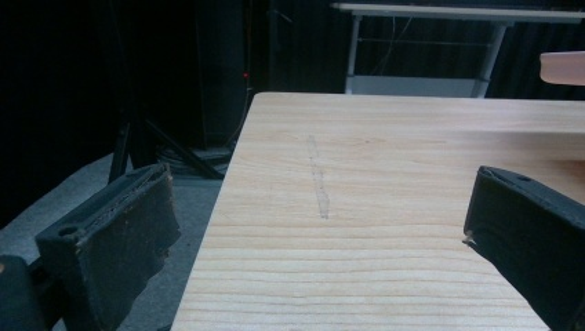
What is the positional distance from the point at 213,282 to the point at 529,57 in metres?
1.799

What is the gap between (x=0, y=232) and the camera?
2.571ft

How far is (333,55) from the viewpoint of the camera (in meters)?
1.352

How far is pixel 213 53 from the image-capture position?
1.257 meters

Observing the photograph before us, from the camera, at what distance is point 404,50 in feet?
4.364

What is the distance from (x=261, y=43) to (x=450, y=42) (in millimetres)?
826

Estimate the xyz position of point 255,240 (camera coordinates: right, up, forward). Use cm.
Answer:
(-2.4, -4.9, 19.7)

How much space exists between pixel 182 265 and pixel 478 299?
30.23 inches

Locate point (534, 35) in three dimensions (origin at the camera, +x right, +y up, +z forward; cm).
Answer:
(111.0, 60.0, 136.4)

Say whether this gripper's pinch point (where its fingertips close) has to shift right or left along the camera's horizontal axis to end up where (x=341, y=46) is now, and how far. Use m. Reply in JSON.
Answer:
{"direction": "right", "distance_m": 0.207}

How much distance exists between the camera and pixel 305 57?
4.446 ft

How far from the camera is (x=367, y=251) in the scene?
0.191 m

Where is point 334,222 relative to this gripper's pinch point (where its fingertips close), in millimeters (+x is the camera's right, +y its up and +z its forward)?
(20, -33, 101)

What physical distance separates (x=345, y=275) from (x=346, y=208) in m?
0.062

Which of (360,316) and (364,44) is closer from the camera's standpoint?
(360,316)

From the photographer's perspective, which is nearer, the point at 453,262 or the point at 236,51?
the point at 453,262

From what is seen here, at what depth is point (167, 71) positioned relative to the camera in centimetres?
121.8

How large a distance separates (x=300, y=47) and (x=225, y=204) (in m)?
1.243

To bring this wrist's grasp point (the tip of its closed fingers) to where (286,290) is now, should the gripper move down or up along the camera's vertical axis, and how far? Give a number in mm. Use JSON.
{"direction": "down", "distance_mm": 61}

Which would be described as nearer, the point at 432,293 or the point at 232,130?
the point at 432,293

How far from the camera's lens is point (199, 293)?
6.37 inches

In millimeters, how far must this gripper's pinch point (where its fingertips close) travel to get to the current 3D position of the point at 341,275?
85

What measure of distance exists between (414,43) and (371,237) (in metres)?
1.342

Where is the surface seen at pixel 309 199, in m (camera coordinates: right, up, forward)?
(0.013, -0.027, 0.238)

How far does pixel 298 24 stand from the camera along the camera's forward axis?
1290mm
